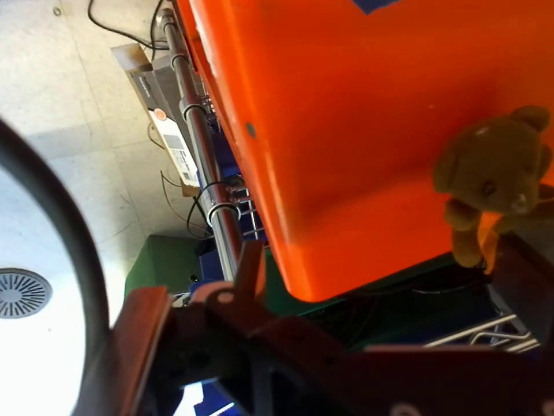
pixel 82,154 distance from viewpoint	1.153 m.
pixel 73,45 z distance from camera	0.995 m.
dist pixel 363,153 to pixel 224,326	0.080 m.
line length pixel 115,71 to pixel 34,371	1.120 m.
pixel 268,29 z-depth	0.119 m.
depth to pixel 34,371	1.537 m.
